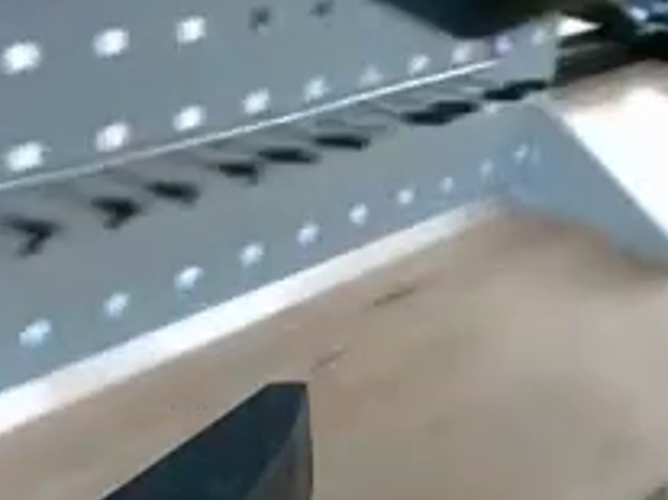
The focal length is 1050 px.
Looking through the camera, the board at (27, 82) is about 25 cm away.
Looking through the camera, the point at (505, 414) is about 32 cm away.
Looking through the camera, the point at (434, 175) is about 39 cm away.
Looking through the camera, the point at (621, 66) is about 63 cm away.
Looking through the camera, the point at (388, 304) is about 36 cm away.
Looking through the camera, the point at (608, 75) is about 61 cm away.
